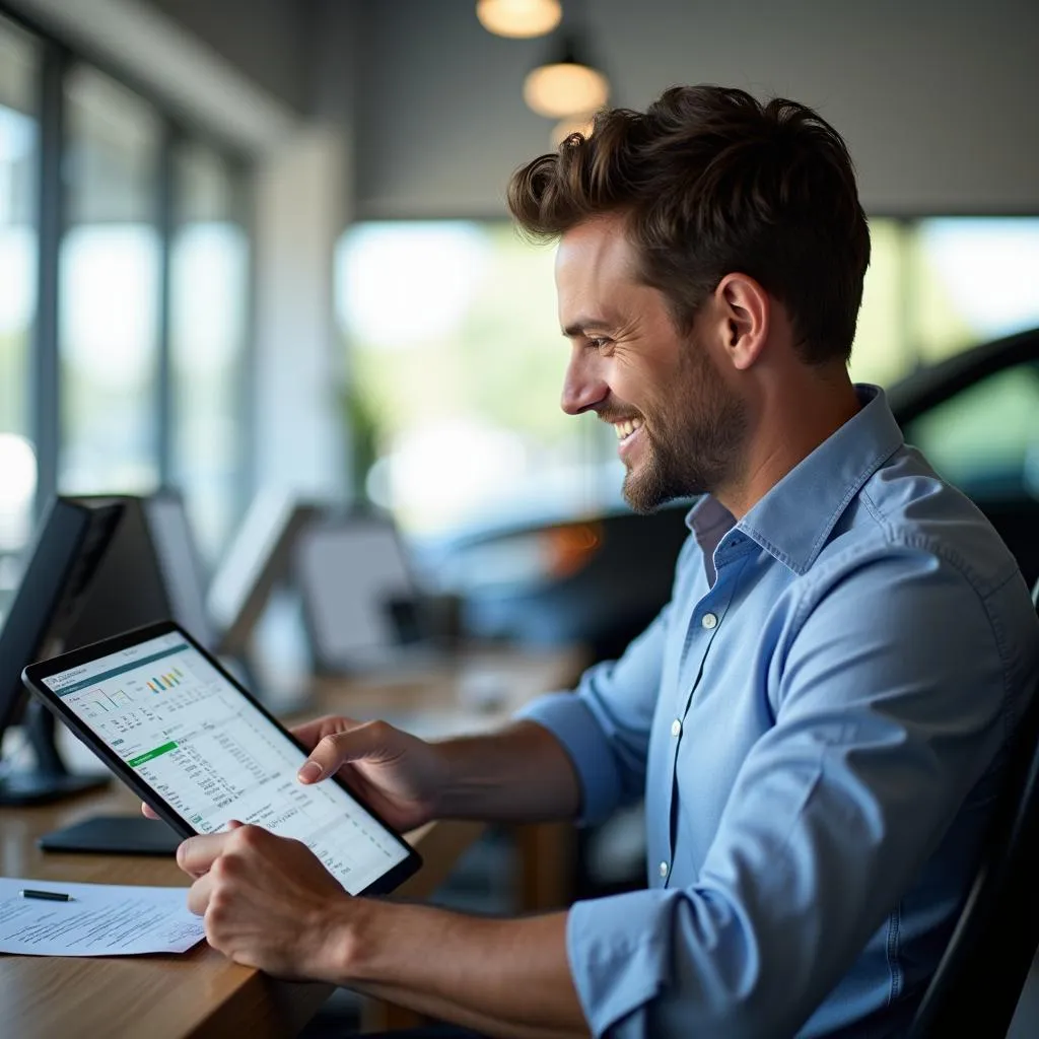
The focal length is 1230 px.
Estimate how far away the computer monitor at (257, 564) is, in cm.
282.4
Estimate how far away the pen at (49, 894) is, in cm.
118.9
